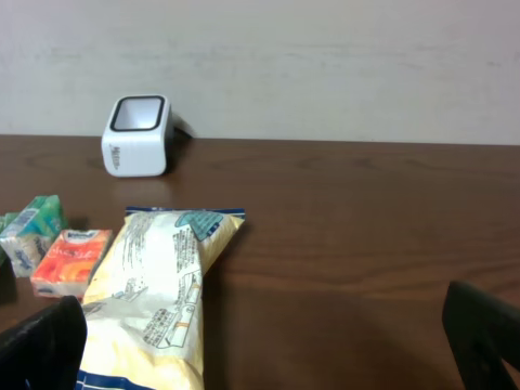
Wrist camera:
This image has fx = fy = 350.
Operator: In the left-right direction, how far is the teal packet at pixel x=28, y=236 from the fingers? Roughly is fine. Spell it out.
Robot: left two hundred twelve millimetres
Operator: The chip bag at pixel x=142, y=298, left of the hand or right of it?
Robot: left
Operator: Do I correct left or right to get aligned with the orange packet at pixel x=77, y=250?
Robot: left
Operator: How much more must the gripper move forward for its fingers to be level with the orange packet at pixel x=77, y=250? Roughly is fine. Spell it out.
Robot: two hundred four millimetres
